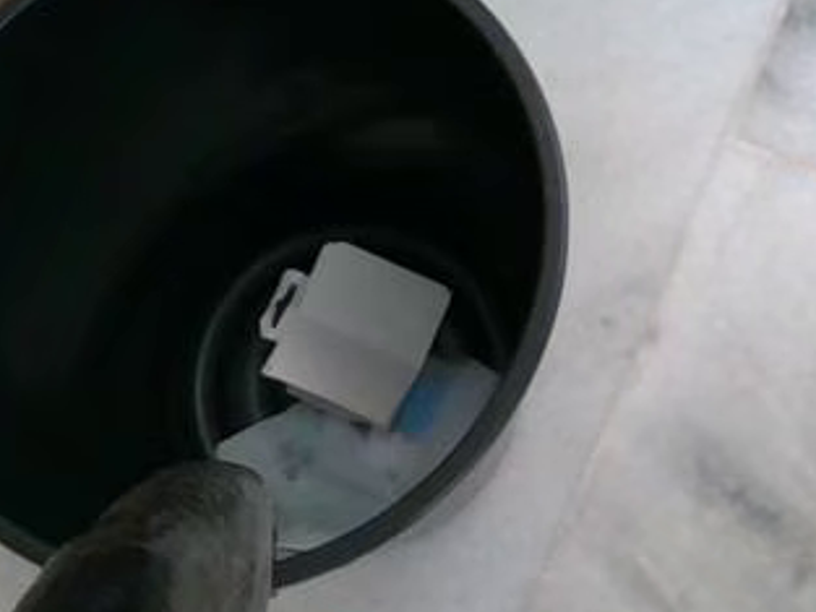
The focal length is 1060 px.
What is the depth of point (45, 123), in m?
0.483
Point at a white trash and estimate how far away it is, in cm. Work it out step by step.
Pixel: (348, 337)
Opposite edges: (316, 402), (382, 257)
Apparent size = sqrt((382 - 316)^2 + (402 - 257)^2) = 159 px
Real size: about 10.2 cm
Distance = focal length * real size / apparent size = 1060 * 10.2 / 159 = 68.0 cm
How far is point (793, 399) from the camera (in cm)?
65.5
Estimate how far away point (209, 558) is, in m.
0.079
